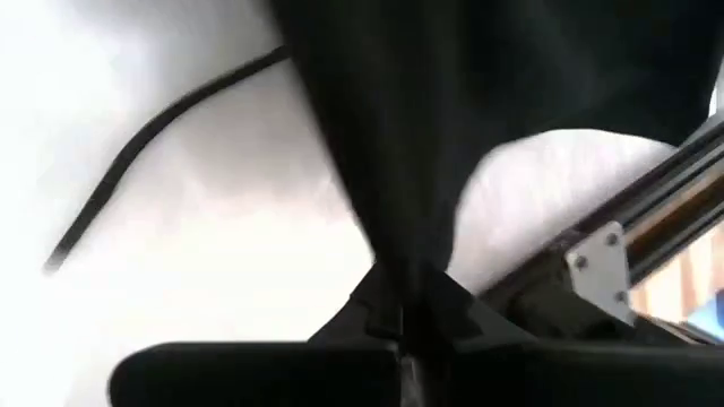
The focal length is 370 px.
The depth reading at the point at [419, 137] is 7.7 inches.
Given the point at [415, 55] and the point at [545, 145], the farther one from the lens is the point at [545, 145].
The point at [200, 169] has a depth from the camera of 6.9 inches.
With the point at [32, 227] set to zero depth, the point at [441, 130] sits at 1.9 inches.
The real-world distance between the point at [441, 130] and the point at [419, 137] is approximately 0.6 inches.
